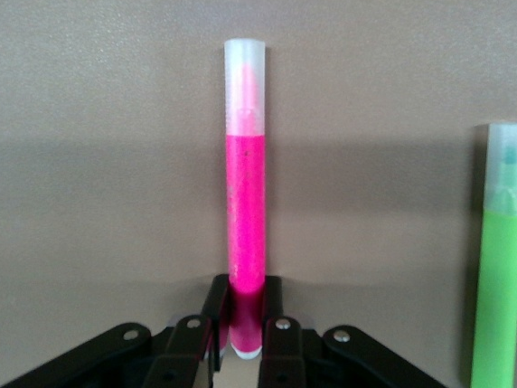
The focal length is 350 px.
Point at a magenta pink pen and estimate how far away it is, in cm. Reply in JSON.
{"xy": [243, 52], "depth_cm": 12.5}
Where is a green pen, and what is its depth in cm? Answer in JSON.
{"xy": [512, 139], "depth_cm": 13.3}
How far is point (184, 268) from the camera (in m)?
0.154
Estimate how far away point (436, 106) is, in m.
0.138
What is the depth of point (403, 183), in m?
0.144
